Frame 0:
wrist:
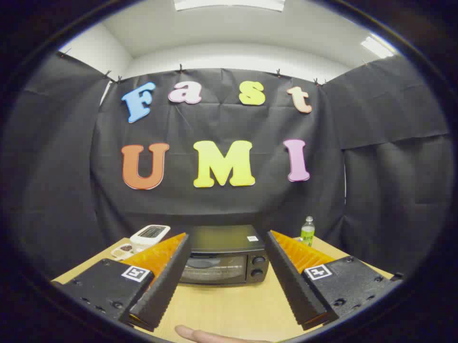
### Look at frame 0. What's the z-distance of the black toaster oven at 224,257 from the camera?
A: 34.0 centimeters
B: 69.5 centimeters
A

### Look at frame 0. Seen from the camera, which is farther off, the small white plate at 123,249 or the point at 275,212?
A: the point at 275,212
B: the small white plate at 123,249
A

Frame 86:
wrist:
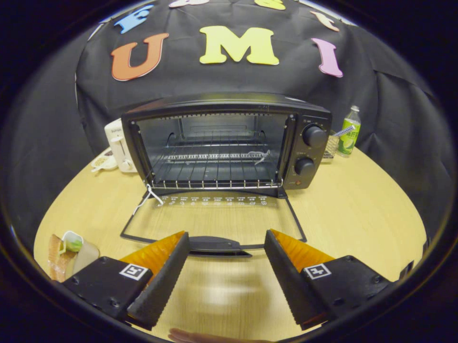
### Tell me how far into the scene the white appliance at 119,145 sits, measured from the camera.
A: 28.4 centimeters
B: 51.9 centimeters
A

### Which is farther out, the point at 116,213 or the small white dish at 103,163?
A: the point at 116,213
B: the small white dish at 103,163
B

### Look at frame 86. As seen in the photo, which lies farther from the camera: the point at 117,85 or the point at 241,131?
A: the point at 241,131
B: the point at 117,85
B

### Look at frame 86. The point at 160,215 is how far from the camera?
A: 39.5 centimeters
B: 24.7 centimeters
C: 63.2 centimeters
B

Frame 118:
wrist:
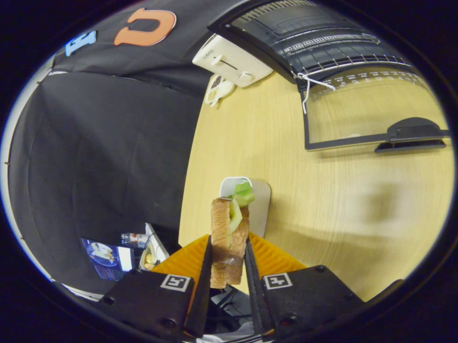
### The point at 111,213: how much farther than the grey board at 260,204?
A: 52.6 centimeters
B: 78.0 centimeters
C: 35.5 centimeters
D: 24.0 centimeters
A

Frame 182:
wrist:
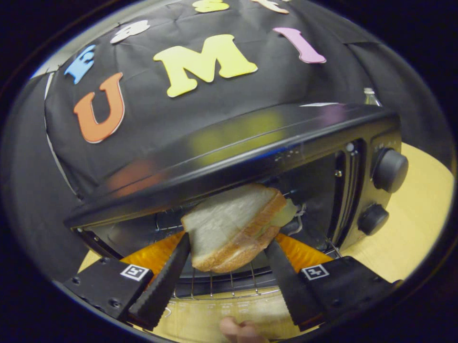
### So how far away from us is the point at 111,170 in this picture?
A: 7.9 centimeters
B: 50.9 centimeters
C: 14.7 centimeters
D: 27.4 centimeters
B

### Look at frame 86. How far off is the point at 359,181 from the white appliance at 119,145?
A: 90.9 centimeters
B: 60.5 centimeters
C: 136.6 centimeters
B

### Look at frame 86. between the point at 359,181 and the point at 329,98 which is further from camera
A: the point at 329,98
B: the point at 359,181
A

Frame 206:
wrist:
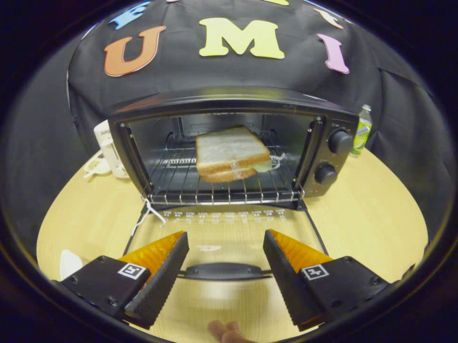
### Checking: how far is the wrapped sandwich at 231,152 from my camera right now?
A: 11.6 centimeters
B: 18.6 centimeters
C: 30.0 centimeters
B

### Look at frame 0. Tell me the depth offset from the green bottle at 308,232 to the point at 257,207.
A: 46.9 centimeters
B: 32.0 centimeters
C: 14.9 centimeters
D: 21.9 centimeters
B

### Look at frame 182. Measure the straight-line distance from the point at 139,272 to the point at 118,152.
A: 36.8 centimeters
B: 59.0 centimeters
B

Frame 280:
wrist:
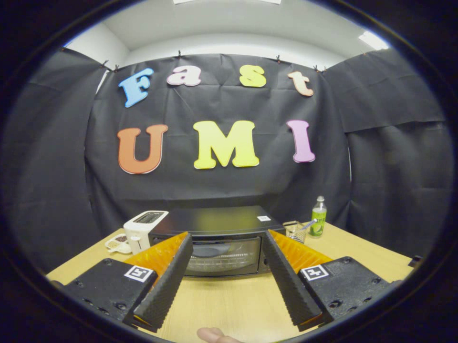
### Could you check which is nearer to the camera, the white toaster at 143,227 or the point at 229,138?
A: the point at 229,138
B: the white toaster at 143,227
B

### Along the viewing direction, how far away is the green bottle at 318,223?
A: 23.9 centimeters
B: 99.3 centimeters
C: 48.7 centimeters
C

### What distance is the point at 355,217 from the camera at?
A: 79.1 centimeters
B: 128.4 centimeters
A

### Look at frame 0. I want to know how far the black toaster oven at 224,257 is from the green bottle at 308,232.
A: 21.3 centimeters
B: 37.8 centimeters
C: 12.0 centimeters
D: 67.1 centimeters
B

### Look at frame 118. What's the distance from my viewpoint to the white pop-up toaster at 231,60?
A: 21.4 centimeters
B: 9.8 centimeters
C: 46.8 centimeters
A

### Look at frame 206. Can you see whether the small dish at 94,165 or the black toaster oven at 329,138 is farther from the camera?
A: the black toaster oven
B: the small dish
B

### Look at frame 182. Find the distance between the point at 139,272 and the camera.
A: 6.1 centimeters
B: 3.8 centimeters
A

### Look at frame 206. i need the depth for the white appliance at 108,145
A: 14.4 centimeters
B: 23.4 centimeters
B

